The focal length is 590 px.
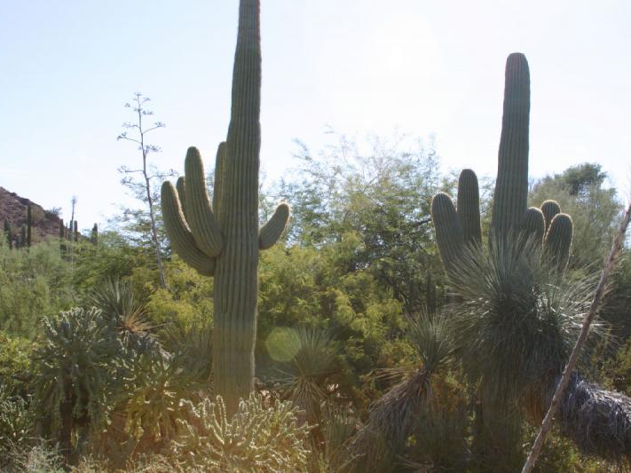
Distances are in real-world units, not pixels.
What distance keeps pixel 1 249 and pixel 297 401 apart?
19974mm

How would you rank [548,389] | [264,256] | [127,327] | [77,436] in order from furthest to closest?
[264,256]
[127,327]
[77,436]
[548,389]

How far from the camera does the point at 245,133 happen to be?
24.8ft

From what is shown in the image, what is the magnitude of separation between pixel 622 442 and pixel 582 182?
1044 inches

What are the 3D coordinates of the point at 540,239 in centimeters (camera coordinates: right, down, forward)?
(302, 4, 786)

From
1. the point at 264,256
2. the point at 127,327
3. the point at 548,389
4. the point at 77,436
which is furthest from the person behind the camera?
the point at 264,256

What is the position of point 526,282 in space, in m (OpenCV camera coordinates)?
(2.28, 0.50, 6.35)

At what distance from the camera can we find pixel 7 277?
1968 cm

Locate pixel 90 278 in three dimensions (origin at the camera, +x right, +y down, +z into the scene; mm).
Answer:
(-5807, 1079, 15299)

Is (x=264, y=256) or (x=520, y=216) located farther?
(x=264, y=256)

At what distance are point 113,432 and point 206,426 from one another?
3.13m

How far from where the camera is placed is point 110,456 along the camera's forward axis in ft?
20.7

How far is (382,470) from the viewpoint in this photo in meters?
6.51

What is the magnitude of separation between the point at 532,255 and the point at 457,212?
1.77 meters

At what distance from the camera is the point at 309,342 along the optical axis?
8.49m

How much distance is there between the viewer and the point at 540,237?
25.8 feet

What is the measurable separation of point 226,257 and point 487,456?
3830 mm

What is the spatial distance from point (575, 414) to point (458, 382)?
6.50 ft

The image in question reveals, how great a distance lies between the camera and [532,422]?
6.69 m

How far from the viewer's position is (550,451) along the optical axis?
6.83 m

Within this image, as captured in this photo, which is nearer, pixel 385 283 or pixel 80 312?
pixel 80 312

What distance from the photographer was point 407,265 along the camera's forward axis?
12.6 metres
